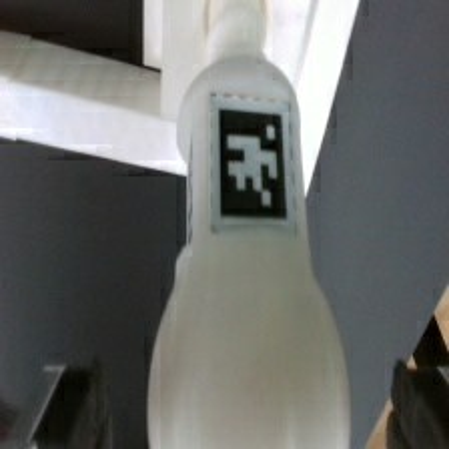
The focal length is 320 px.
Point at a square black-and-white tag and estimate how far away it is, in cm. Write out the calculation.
Position in the image: (251, 151)
Edges: (213, 163), (291, 163)
Size in pixels = 291 - 213 = 78 px
Real size ≈ 2.4 cm
Depth = focal length · real size / size in pixels = 320 · 2.4 / 78 = 9.8 cm
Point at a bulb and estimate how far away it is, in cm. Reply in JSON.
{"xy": [249, 353], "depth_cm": 7.4}
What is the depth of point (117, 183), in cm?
22.5
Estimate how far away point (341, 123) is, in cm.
21.7
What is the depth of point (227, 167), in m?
0.093
